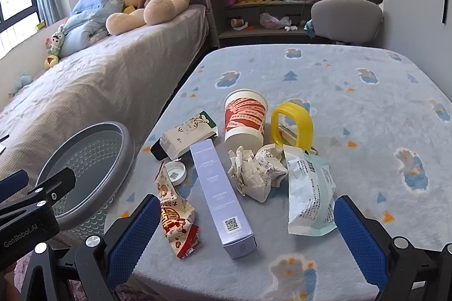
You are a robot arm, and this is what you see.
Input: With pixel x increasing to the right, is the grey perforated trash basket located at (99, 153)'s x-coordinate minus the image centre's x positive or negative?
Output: negative
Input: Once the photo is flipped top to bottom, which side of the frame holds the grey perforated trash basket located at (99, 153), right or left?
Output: left
